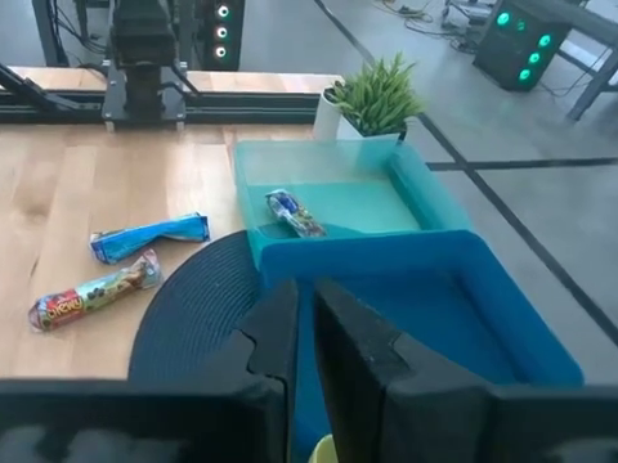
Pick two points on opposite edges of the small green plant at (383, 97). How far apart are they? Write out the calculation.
Actual size ≈ 10.4 cm
Edge pixels: (340, 110), (412, 90)
Size in pixels = √((412 − 340)² + (110 − 90)²) = 75 px
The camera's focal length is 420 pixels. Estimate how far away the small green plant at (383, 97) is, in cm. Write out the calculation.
Depth = focal length × actual size ÷ size in pixels = 420 × 10.4 ÷ 75 = 58.2 cm
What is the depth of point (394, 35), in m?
4.207
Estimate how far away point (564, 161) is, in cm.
272.9
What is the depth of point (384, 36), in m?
4.131
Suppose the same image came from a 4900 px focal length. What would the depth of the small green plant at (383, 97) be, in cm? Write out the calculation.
Depth = focal length × actual size ÷ size in pixels = 4900 × 10.4 ÷ 75 = 679.5 cm
